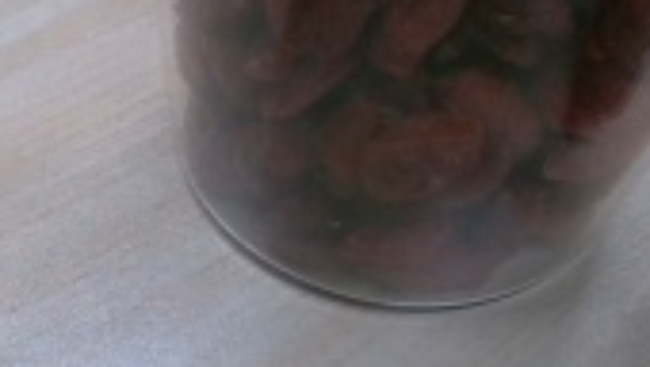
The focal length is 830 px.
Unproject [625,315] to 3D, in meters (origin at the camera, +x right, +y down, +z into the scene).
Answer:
(0.035, 0.016, 0.101)

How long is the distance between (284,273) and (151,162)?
2.3 centimetres

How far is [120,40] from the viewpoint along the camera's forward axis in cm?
11.4

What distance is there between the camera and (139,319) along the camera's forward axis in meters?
0.093

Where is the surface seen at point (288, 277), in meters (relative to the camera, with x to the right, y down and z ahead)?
(-0.005, 0.011, 0.098)

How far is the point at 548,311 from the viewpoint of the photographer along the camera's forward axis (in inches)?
3.96

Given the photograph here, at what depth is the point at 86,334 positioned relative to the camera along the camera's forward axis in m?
0.092

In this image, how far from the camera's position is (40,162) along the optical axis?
0.336 ft

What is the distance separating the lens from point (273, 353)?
93 millimetres

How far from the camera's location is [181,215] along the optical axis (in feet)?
0.332

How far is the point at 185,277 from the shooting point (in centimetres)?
9.7

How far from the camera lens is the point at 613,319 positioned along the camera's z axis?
0.332 feet

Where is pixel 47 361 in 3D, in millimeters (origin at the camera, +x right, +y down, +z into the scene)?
(-31, 20, 90)
